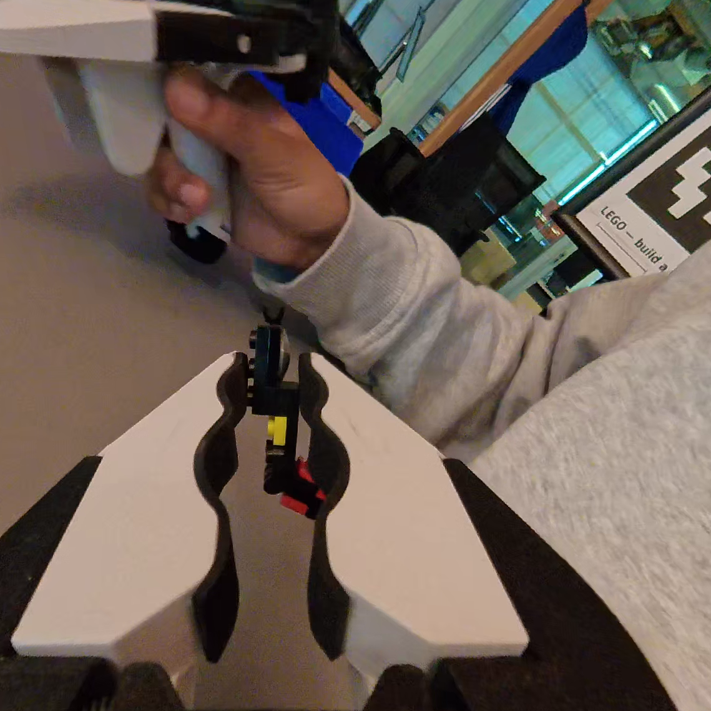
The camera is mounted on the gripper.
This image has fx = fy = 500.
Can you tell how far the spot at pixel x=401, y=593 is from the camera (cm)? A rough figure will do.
7
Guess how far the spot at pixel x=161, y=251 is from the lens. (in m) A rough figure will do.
0.30
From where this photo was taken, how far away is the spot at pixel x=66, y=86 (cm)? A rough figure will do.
20
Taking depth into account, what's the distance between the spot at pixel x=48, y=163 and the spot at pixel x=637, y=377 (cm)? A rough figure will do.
34
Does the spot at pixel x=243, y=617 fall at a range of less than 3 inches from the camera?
No.
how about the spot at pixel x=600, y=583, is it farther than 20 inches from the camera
No.
